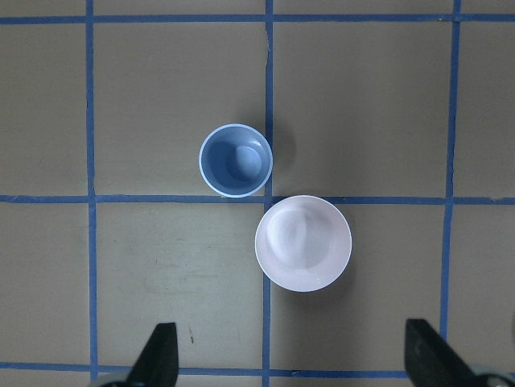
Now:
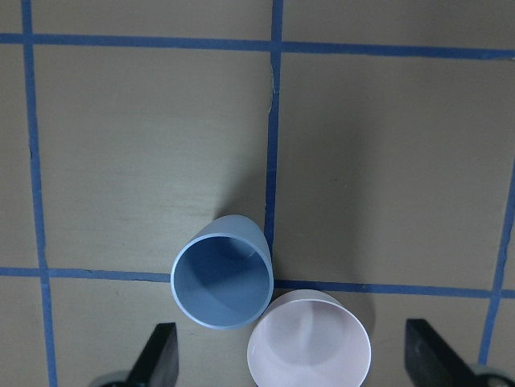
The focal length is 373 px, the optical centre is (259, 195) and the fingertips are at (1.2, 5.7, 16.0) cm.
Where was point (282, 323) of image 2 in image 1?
[281, 229]
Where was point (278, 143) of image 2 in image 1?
[273, 88]
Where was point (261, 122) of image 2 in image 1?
[260, 73]
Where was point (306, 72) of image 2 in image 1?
[291, 35]
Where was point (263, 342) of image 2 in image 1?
[267, 246]
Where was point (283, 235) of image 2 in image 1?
[280, 159]
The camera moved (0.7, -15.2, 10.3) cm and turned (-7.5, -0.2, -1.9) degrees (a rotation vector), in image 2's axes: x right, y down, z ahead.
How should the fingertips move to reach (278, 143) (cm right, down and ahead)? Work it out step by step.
In image 1: (273, 88)
Lens distortion: small
With the camera's turn undone = (273, 88) rotated by (7.5, 0.2, 1.9) degrees = (280, 33)
Shift in y = 33 - 143 = -110 px
Pixels from centre = 33 - 195 = -162 px
Depth = (focal length * move down - pixels from centre * move ahead) / shift = (373 * (-15.2) - (-162) * 10.3) / (-110) = (-5669.6 - (-1668.6)) / (-110) = -4001 / (-110) = 36.4 cm
Right of the camera = (x - centre x) * depth / focal length = (278 - 259) * 36.4 / 373 = 1.9 cm
Down from the camera = (y - centre y) * depth / focal length = (143 - 195) * 36.4 / 373 = -5.1 cm
Offset = (right, down, depth) - fingertips = (1.9, -5.1, 36.4) - (1.2, 5.7, 16.0) = (0.7, -10.8, 20.4) cm
Between the fingers? no
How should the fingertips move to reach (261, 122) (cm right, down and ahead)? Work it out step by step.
In image 1: (260, 73)
Lens distortion: small
With the camera's turn undone = (260, 73) rotated by (7.5, 0.2, 1.9) degrees = (266, 16)
Shift in y = 16 - 122 = -106 px
Pixels from centre = 16 - 195 = -179 px
Depth = (focal length * move down - pixels from centre * move ahead) / shift = (373 * (-15.2) - (-179) * 10.3) / (-106) = (-5669.6 - (-1843.7)) / (-106) = -3825.9 / (-106) = 36.1 cm
Right of the camera = (x - centre x) * depth / focal length = (261 - 259) * 36.1 / 373 = 0.2 cm
Down from the camera = (y - centre y) * depth / focal length = (122 - 195) * 36.1 / 373 = -7.1 cm
Offset = (right, down, depth) - fingertips = (0.2, -7.1, 36.1) - (1.2, 5.7, 16.0) = (-1.0, -12.8, 20.1) cm
Between the fingers? no
